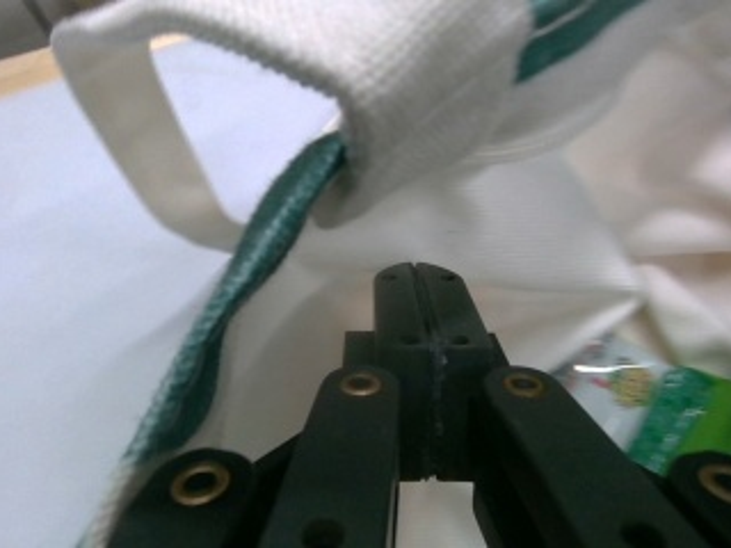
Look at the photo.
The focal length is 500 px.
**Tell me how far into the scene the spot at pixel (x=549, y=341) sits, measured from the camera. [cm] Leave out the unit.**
18.9

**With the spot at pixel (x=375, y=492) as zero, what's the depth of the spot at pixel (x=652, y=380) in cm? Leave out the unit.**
13.5

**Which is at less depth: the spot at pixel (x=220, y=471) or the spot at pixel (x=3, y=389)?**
spot at pixel (x=220, y=471)

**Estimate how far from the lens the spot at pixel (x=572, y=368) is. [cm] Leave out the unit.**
19.1

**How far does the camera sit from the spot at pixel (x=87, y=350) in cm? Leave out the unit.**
20.0

